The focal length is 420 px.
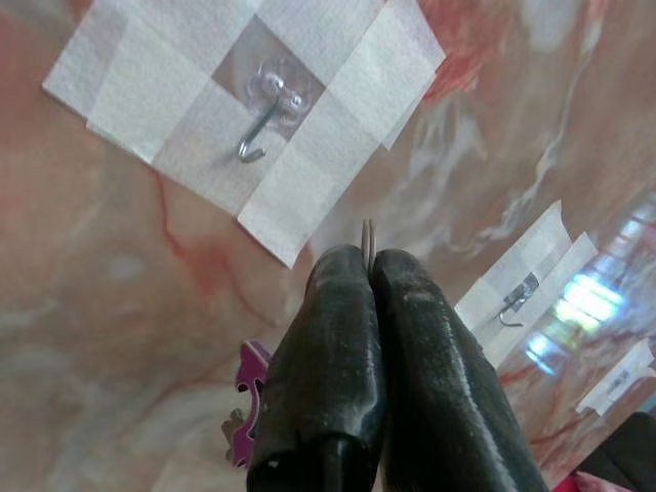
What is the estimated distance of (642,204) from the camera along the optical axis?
0.272 meters

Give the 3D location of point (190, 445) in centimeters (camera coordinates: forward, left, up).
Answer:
(19.1, 6.3, -9.4)

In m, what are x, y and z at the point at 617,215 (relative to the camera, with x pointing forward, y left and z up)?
(0.265, -0.190, 0.017)

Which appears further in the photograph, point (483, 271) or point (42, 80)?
point (483, 271)

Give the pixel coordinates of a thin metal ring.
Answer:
(366, 232)

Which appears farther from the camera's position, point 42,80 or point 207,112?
point 207,112

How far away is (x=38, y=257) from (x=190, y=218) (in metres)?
0.045

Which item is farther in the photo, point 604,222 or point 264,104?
point 604,222

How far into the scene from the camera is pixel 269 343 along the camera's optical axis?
0.599 feet

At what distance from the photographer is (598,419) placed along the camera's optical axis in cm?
48.5

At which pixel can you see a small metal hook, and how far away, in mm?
[261,127], 135 mm

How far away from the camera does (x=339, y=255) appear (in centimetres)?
9.1

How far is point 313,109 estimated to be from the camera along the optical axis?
0.140 m

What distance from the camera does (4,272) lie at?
0.397 ft

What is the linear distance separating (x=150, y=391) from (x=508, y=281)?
7.92 inches

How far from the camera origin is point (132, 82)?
0.114 metres

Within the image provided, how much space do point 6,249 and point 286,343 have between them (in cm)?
10.3

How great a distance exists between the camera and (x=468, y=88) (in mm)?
162

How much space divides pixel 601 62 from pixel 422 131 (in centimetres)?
9.8
